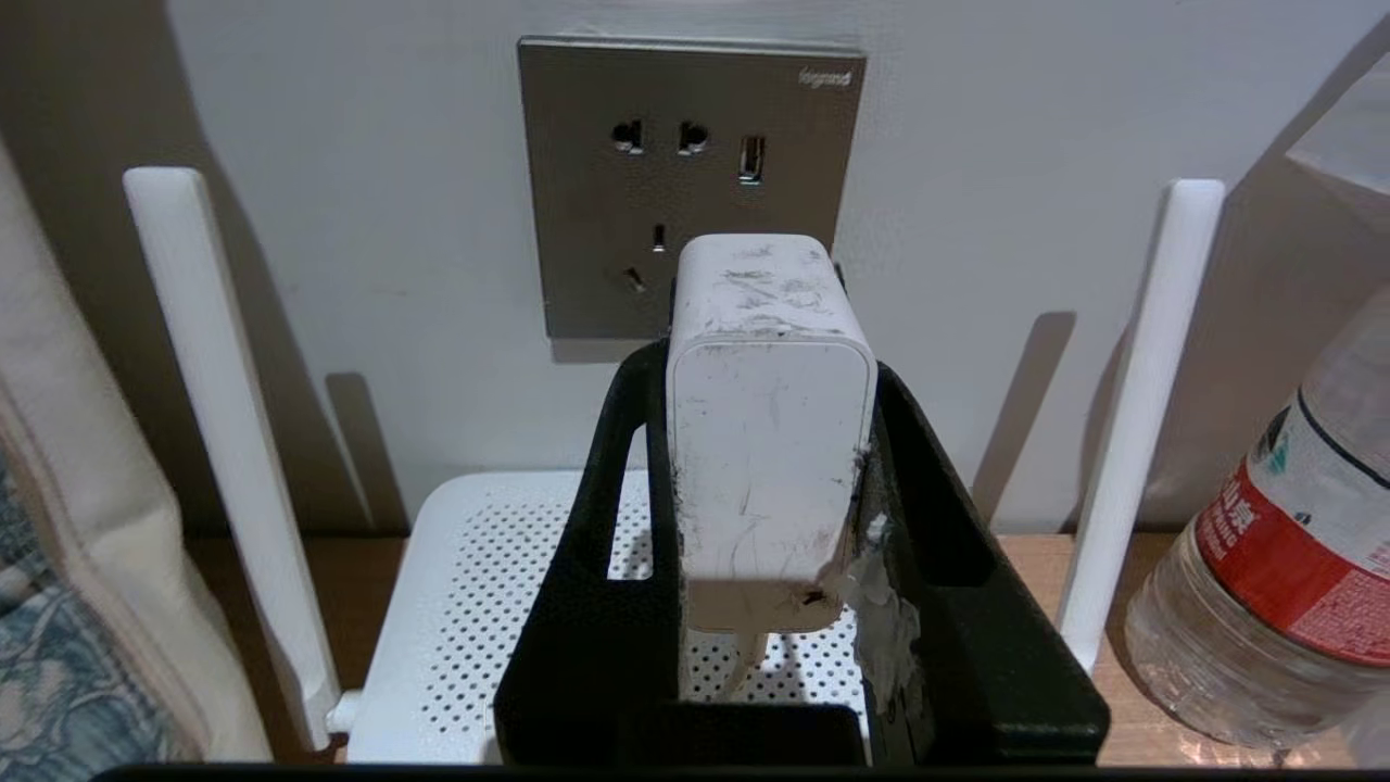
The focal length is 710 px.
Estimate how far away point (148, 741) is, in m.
0.165
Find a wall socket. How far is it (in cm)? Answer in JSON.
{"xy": [673, 99], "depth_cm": 20.0}
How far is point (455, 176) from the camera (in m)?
0.228
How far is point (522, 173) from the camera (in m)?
0.228
